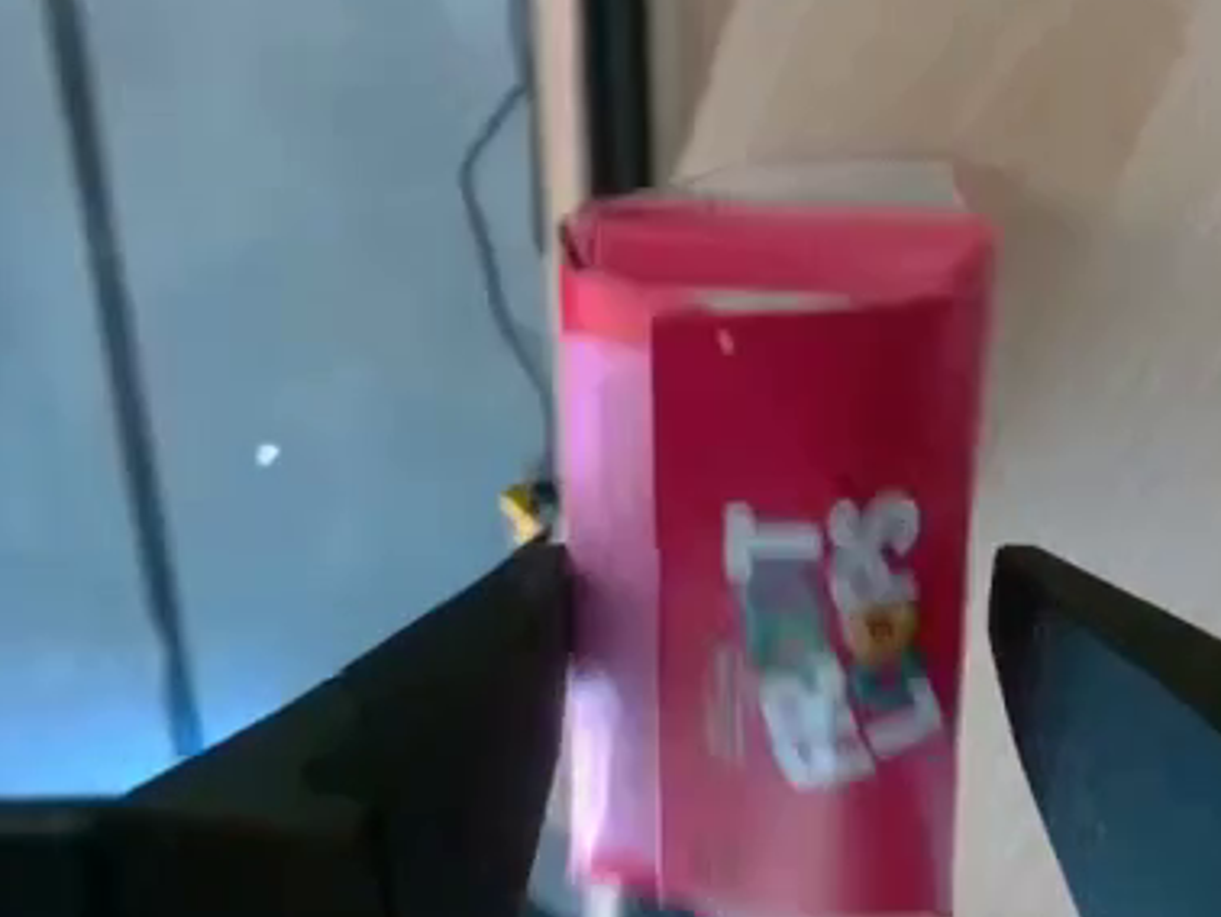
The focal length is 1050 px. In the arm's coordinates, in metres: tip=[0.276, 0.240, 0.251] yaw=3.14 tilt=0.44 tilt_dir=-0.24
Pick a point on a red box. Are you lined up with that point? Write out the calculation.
Red box: at (773, 586)
Spot straight below the gripper: (798, 598)
Gap right in the image ≈ 0.004 m
Gap up in the image ≈ 0.009 m
Image right, in the arm's axes = (cos(yaw), sin(yaw)) = (cos(3.14), sin(3.14)) = (-1.000, 0.002)
Image up, in the arm's axes = (-sin(yaw), cos(yaw)) = (-0.002, -1.000)
Move = gap right × image right + gap up × image up = 0.004 × (-1.000, 0.002) + 0.009 × (-0.002, -1.000) = (-0.004, -0.009) m
New position = tip + move = (0.276, 0.240) + (-0.004, -0.009) = (0.272, 0.231) m
Length of the move = √((-0.004)² + (-0.009)²) = 0.010 m
Lined up (within 0.02 m)? 0.010 < 0.02, so yes
